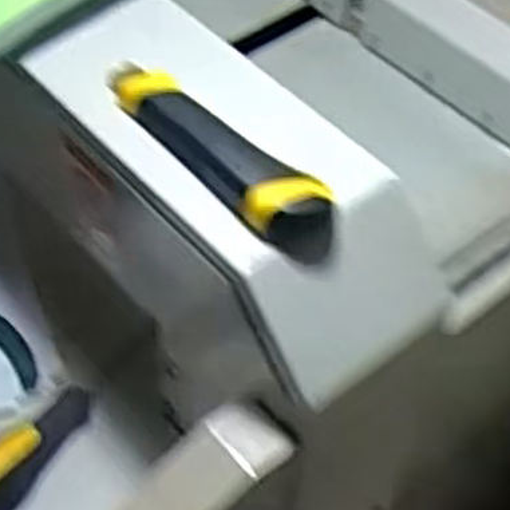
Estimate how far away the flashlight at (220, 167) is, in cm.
52.8
